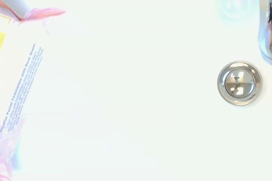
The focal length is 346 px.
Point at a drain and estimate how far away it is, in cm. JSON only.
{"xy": [239, 83], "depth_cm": 46.2}
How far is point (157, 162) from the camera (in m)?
0.473
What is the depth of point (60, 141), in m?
0.487
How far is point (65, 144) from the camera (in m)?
0.487
